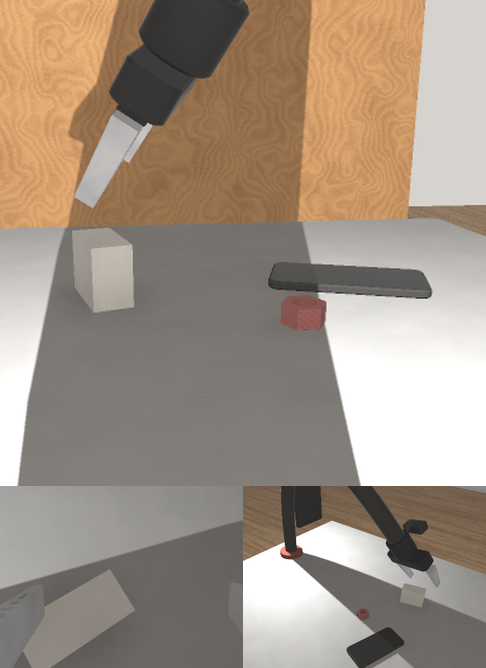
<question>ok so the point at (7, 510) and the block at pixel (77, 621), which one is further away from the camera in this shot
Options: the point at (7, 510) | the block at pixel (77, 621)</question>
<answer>the point at (7, 510)</answer>
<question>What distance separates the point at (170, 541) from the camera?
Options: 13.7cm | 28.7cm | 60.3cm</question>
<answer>28.7cm</answer>
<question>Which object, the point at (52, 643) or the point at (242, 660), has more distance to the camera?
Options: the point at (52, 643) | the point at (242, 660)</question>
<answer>the point at (242, 660)</answer>
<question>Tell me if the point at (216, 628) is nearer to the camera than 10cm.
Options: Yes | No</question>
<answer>No</answer>
